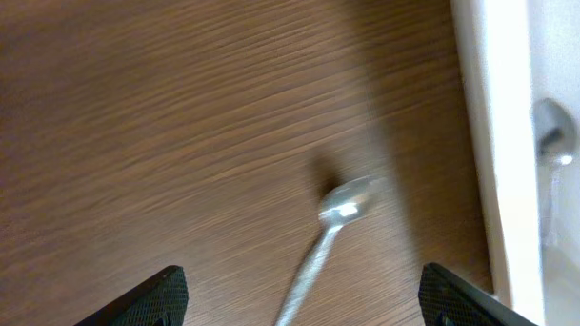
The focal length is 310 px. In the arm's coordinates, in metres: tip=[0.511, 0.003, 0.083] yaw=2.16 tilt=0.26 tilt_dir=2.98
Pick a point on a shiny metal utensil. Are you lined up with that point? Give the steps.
Shiny metal utensil: at (346, 205)
Going straight down, the gripper lands at: (276, 190)
Gap right in the image ≈ 0.043 m
Gap up in the image ≈ -0.013 m
Image right, in the arm's axes = (cos(yaw), sin(yaw)) = (cos(2.16), sin(2.16)) = (-0.556, 0.831)
Image up, in the arm's axes = (-sin(yaw), cos(yaw)) = (-0.831, -0.556)
Move = gap right × image right + gap up × image up = 0.043 × (-0.556, 0.831) + (-0.013) × (-0.831, -0.556) = (-0.013, 0.043) m
Target = tip + move = (0.511, 0.003) + (-0.013, 0.043) = (0.498, 0.046) m
Distance to move = √((-0.013)² + 0.043²) = 0.045 m
Lined up (within 0.02 m)? 0.045 ≥ 0.02, so no
